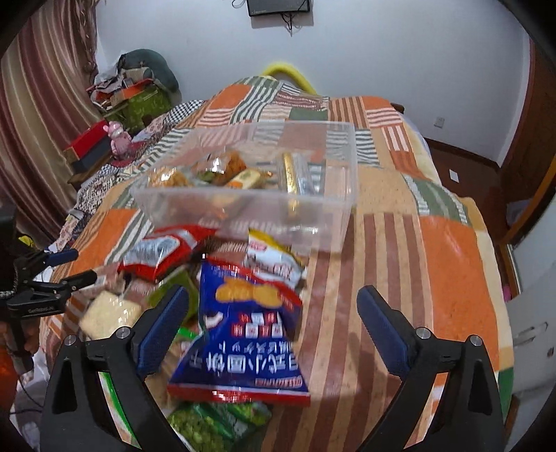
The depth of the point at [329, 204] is 159 mm.
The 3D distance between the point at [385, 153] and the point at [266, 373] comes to 482 mm.
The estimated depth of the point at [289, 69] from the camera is 1177 mm.
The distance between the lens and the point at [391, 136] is 449 mm.
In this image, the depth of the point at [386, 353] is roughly 68 mm.
